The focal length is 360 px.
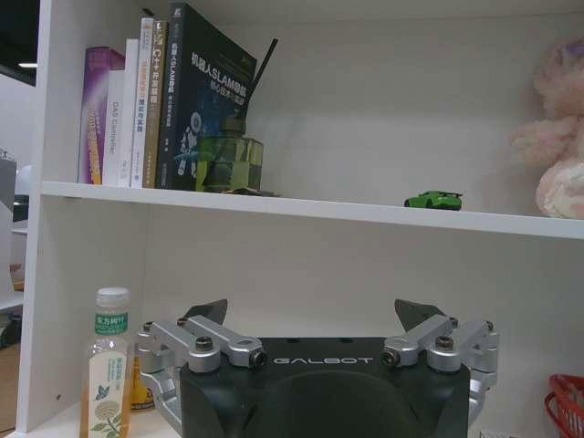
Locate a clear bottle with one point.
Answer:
[108, 374]

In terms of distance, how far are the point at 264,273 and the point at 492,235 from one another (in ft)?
1.260

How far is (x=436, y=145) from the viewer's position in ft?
1.894

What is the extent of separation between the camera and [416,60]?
582mm

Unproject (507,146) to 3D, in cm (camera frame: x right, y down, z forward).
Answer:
(33.8, -12.0, 55.2)

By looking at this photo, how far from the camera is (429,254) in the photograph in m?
0.583

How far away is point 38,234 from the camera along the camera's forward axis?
1.547 feet

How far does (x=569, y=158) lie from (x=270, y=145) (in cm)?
43.8

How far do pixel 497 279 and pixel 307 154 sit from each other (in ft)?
1.214

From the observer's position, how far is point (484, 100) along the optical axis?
0.560 m

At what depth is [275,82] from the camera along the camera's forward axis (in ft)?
2.094

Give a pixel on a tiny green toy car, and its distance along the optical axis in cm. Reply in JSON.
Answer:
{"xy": [433, 200], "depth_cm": 40.5}

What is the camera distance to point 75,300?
539 millimetres

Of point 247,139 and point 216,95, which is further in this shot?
point 216,95

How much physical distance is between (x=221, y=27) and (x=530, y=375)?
78.8 centimetres

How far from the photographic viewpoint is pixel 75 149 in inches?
20.35

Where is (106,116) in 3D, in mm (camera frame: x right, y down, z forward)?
(-266, -154, 513)

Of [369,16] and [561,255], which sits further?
[369,16]

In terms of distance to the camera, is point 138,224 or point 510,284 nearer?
point 510,284
